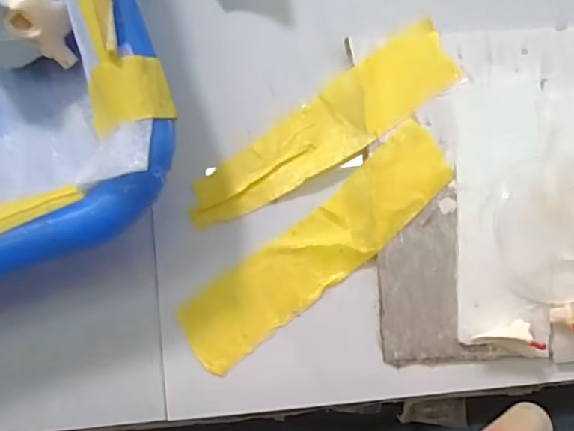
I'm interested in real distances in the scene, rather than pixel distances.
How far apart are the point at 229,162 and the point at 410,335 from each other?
68mm

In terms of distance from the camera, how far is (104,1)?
0.403ft

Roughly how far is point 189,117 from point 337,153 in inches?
1.68

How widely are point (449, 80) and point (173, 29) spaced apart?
3.14 inches

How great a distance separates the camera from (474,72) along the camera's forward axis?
151mm

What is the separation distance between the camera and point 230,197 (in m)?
0.149

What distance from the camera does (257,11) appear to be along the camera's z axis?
6.18 inches

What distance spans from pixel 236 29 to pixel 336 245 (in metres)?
0.069

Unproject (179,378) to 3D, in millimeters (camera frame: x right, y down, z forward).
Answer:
(-29, 43, 142)

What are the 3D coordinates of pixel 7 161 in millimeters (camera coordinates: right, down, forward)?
(-75, -15, 143)

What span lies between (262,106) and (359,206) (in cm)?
3.9

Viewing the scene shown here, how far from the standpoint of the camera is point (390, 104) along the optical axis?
0.149 meters

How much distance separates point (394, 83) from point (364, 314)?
0.064 m

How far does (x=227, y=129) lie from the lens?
15.1 centimetres

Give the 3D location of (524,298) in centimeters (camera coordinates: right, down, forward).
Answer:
(6.2, 2.2, 14.1)

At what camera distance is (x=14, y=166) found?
0.142m

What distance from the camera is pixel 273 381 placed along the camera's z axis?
141mm

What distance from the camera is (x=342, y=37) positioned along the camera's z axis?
0.153 meters
